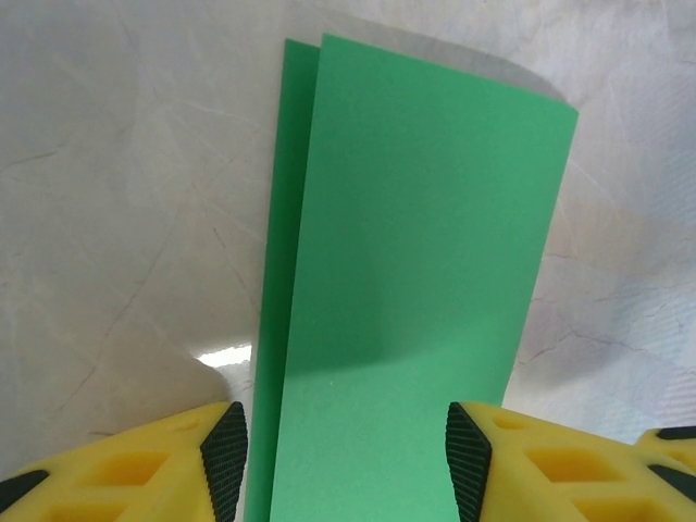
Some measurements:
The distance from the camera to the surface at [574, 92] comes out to 129 mm.
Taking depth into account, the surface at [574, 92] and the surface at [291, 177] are 99 mm apart.
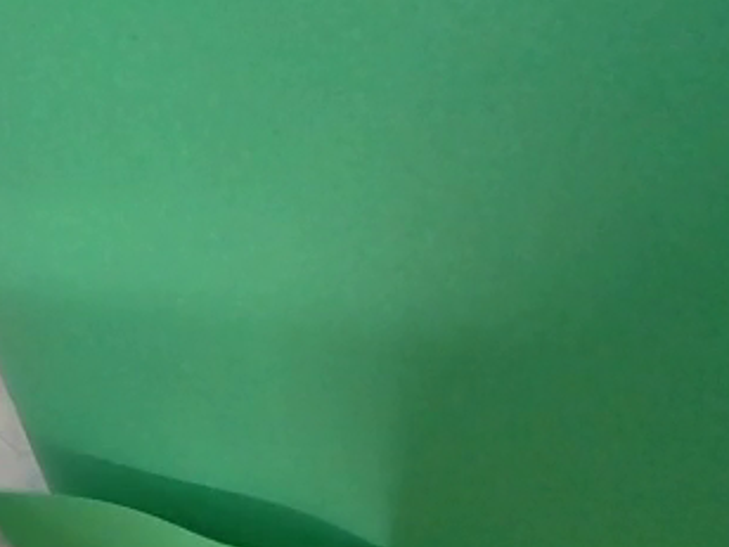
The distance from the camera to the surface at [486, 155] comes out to 63 mm.
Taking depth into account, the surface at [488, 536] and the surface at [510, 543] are 2 mm apart.
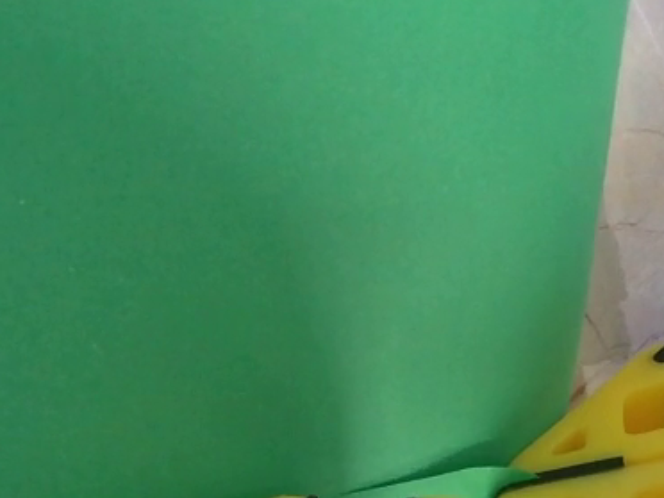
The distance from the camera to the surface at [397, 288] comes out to 97 mm.
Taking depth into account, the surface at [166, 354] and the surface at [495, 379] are 57 mm apart.
